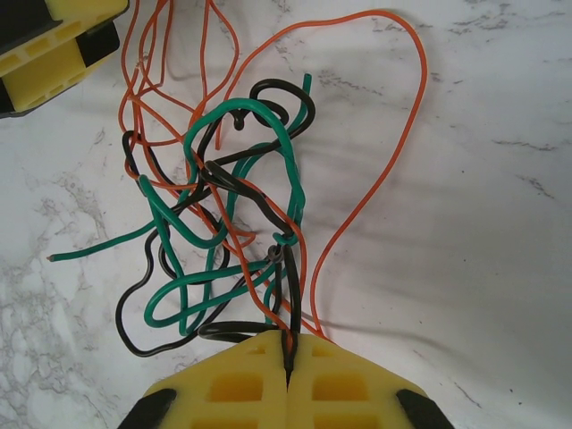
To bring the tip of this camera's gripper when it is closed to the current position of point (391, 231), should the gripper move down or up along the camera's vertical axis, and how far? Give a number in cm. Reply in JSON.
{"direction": "up", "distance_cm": 3.0}

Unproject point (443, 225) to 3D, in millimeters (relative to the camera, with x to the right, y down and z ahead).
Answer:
(54, 3, 121)

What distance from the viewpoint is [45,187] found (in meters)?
0.28

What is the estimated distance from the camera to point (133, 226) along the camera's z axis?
212 millimetres

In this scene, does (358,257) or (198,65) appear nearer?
(358,257)

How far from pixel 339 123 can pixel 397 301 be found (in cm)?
7.3

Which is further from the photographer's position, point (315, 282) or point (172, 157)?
point (172, 157)

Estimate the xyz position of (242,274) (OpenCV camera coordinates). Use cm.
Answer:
(-2.0, 2.7, 16.6)

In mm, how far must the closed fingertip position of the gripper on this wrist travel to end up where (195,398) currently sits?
35

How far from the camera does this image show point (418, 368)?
122 mm

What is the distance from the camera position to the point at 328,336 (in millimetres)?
141

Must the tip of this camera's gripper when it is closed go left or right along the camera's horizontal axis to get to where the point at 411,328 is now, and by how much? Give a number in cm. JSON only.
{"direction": "right", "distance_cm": 4.4}

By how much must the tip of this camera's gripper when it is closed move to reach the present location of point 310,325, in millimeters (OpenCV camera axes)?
(10, 9, 51)

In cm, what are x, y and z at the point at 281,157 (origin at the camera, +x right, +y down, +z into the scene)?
(-0.2, -2.7, 15.8)

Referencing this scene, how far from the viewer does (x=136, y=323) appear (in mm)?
205

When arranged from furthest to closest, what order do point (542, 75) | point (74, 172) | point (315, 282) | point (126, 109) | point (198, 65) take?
point (74, 172) → point (126, 109) → point (198, 65) → point (315, 282) → point (542, 75)

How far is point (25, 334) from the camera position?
0.908 ft

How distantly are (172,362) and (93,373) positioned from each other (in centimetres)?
7.7

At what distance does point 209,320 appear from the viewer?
172mm

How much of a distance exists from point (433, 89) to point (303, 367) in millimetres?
105

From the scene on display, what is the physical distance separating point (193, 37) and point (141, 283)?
0.14 m

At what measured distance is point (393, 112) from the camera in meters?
0.13

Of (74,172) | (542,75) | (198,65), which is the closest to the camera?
(542,75)

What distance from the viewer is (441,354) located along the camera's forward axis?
0.12 m

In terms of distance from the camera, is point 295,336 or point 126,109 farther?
point 126,109

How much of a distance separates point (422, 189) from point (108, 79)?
21.8cm

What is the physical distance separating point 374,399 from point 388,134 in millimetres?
98
